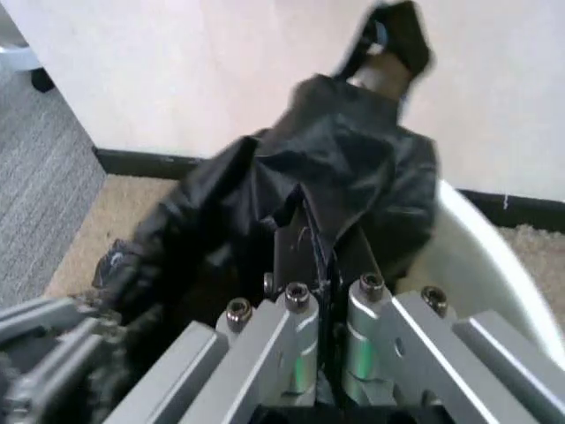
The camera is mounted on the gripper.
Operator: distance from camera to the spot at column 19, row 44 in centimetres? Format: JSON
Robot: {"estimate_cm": 77.1}
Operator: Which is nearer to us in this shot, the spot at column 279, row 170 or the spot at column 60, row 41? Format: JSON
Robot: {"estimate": "spot at column 279, row 170"}
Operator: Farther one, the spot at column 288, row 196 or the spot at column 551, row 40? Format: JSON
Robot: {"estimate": "spot at column 551, row 40"}
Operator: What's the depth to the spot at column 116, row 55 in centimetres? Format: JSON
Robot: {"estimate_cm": 45.7}
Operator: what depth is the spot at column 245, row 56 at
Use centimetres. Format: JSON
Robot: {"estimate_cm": 40.6}
